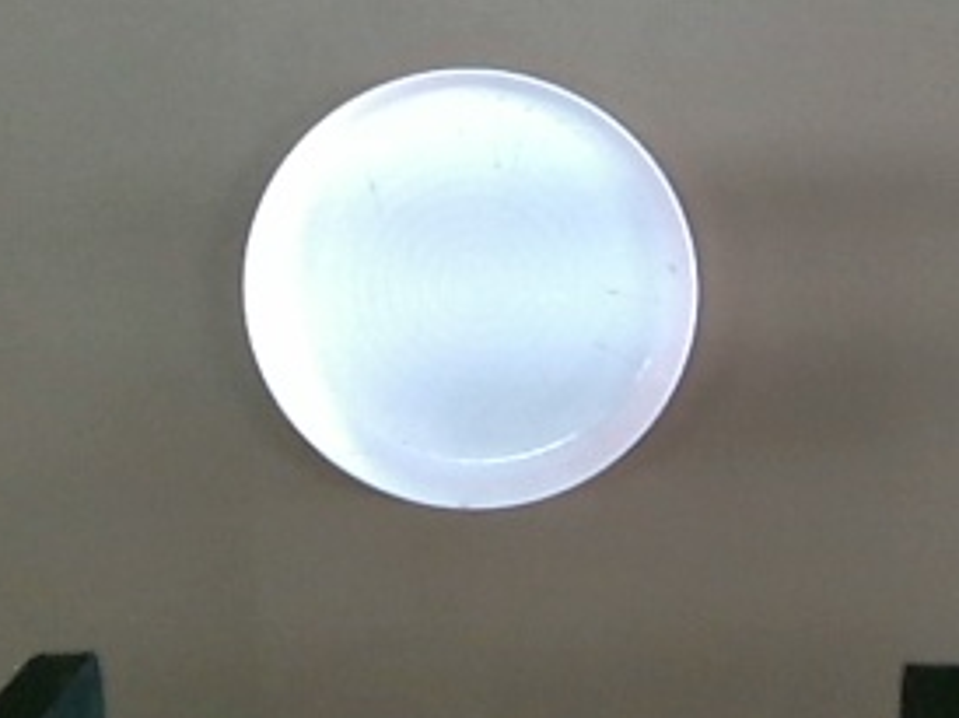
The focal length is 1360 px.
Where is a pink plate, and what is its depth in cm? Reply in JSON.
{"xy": [474, 288], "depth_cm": 56.9}
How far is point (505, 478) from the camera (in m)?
0.574
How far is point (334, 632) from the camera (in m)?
0.596
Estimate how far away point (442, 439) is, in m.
0.579
